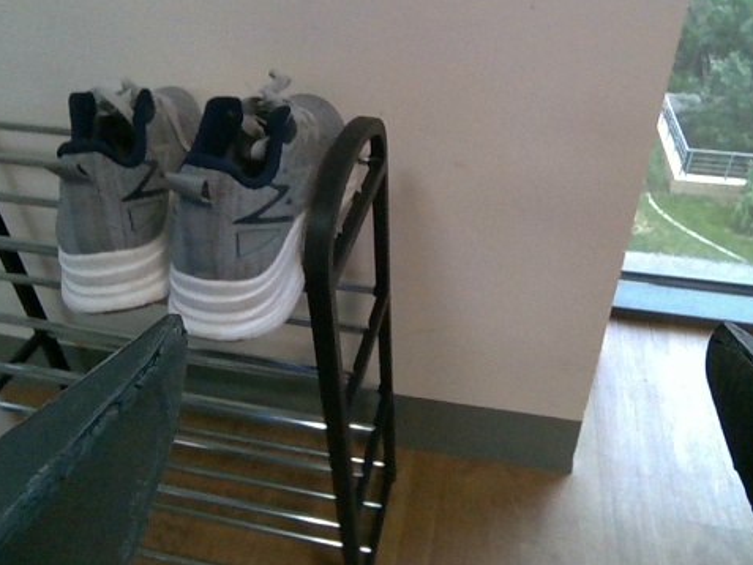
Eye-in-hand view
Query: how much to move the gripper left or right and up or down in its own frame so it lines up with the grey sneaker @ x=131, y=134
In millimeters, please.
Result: You'd move 202 millimeters left and 120 millimeters down.
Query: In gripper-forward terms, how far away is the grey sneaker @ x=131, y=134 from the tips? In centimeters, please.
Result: That'd be 34.2 centimeters.
